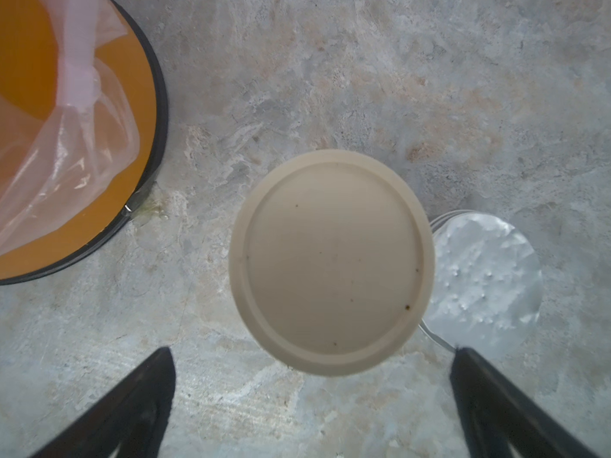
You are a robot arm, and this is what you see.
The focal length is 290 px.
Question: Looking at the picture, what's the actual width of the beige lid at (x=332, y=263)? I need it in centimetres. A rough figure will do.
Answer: Around 8 cm across.

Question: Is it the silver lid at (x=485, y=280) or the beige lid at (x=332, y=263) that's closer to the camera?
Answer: The beige lid, it seems.

